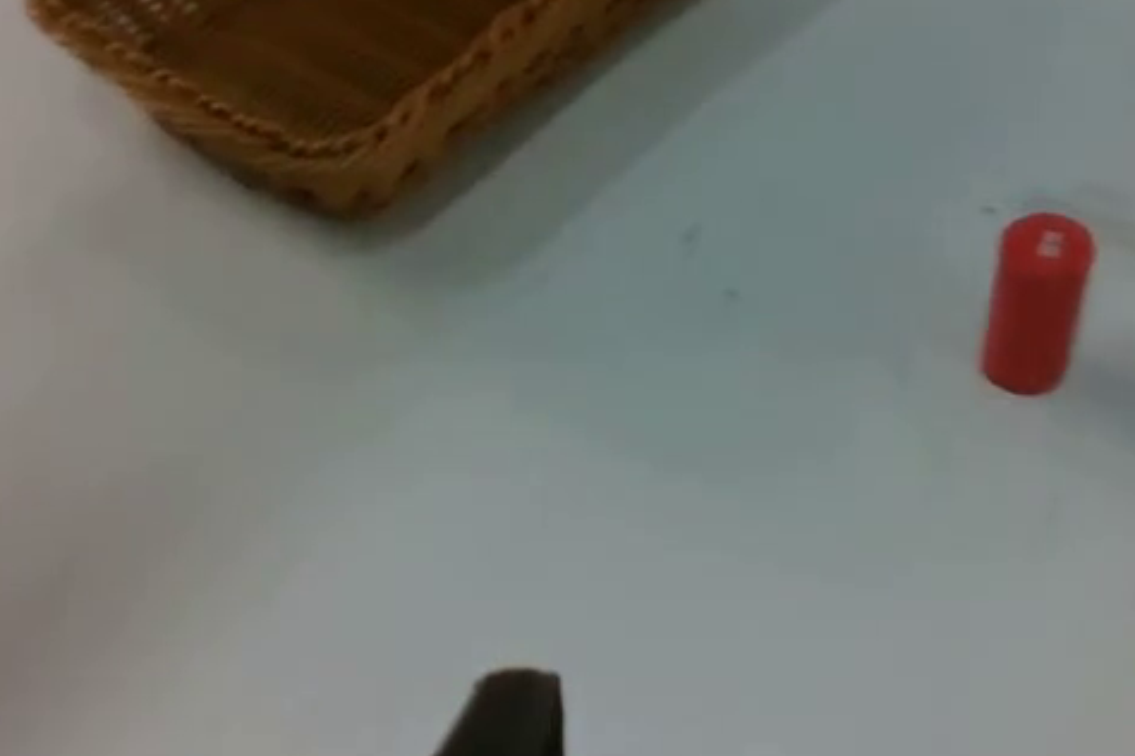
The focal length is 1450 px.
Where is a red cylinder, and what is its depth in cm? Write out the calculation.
Position in the image: (1042, 250)
Edges: (992, 293), (1078, 314)
Span in the image = √((1078 - 992)² + (314 - 293)²) = 89 px
True span ≈ 2.7 cm
Distance = focal length × true span / span in the image = 1450 × 2.7 / 89 = 44.0 cm
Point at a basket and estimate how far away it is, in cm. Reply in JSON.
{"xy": [255, 3], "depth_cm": 64.2}
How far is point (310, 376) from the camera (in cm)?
51.8
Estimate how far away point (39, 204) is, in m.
0.59
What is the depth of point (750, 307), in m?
0.53
